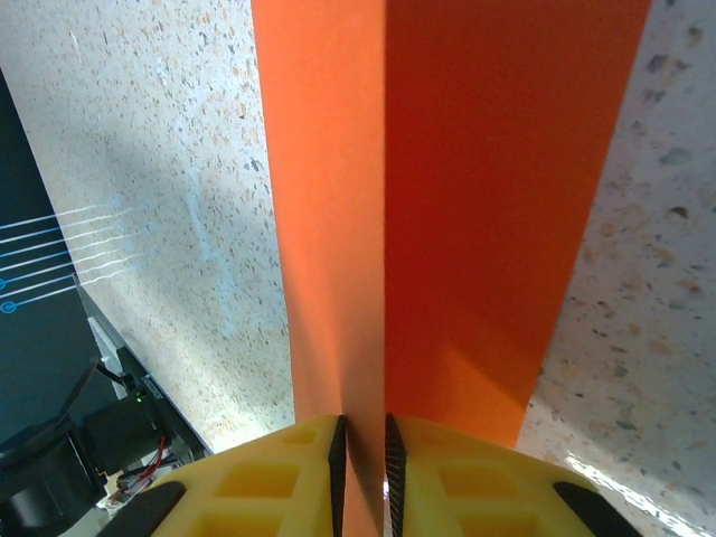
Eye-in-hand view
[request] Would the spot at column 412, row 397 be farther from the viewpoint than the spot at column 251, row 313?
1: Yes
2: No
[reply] 2
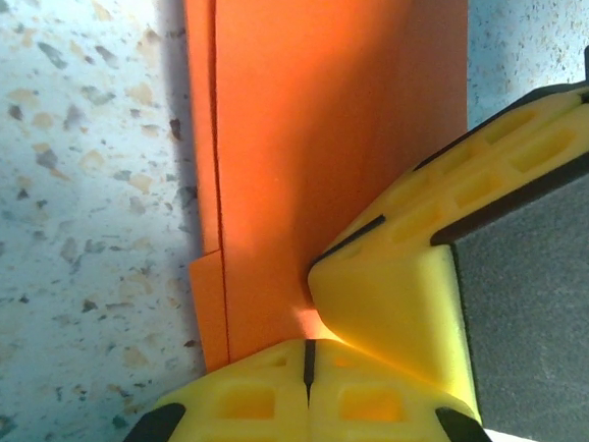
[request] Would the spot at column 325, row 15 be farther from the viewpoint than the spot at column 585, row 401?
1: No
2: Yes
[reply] 2
